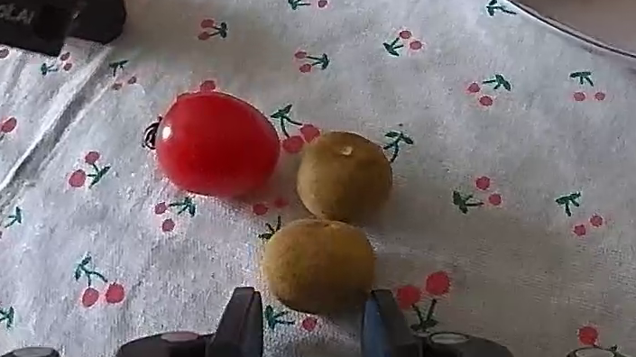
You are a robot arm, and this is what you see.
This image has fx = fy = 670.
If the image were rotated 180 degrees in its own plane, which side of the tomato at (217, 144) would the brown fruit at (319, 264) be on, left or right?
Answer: left
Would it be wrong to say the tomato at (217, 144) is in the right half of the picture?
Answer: yes
